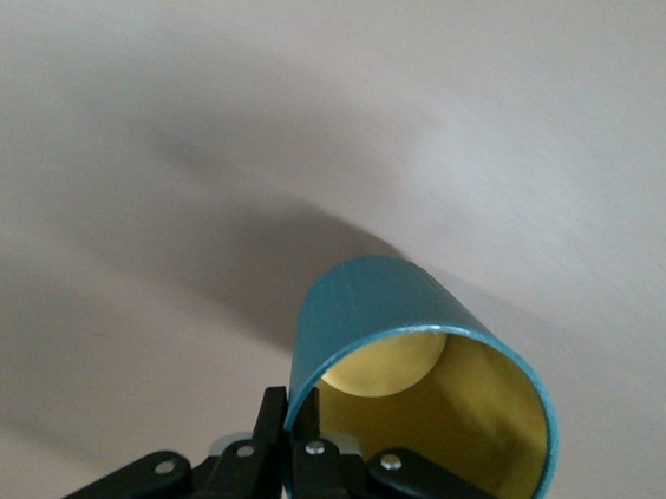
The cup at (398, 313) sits 138 mm from the camera.
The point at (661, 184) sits 232 mm from the camera.
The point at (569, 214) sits 239 mm from the camera.
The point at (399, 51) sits 226 mm from the camera.
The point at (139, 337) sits 271 mm from the camera.
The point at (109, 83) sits 239 mm from the camera.
